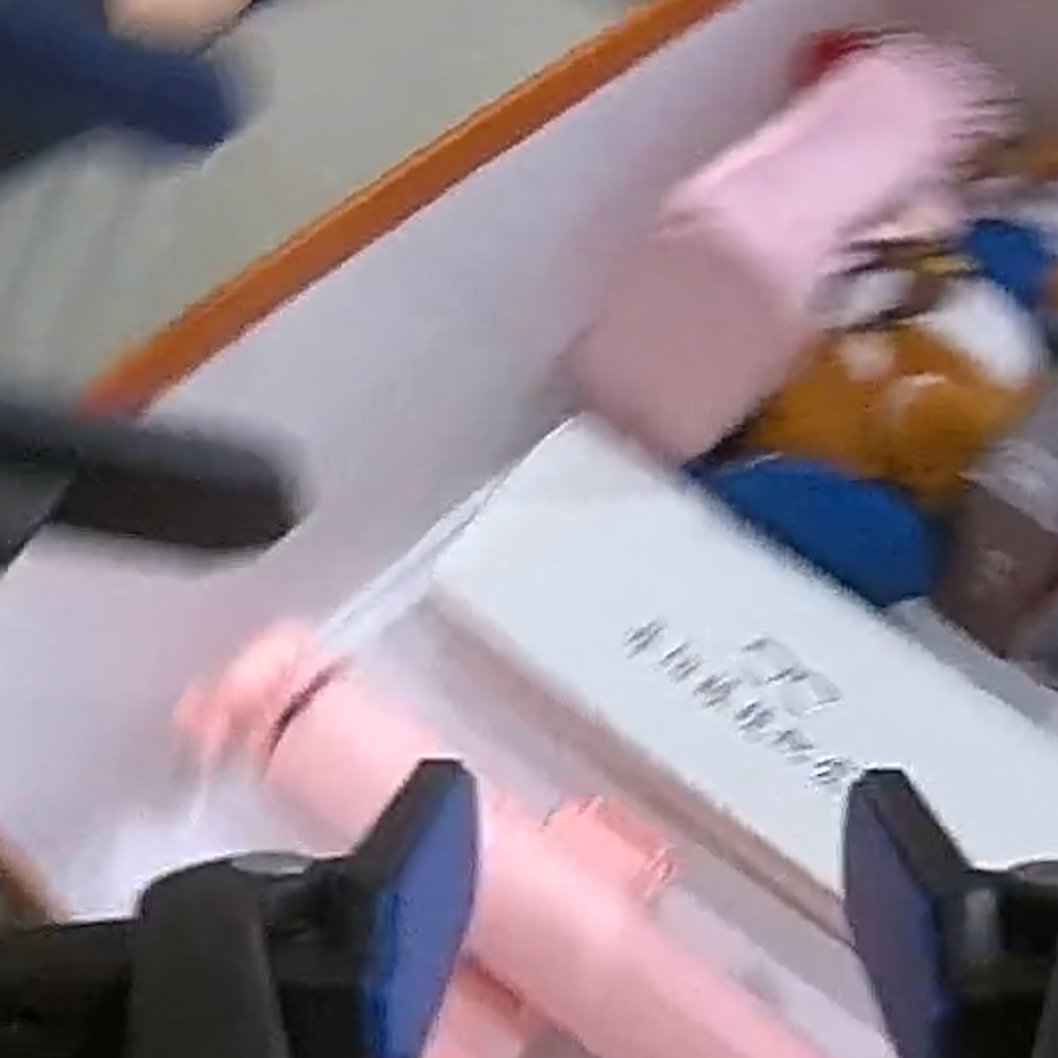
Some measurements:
**Question:** Is the pink case at (707, 324) too wide for fingers limited to a 3 inches opening? (yes/no)
**Answer:** no

**Question:** Is it left or right that the pink case at (707, 324) needs to move in order to be horizontally centred in the image?
**Answer:** left

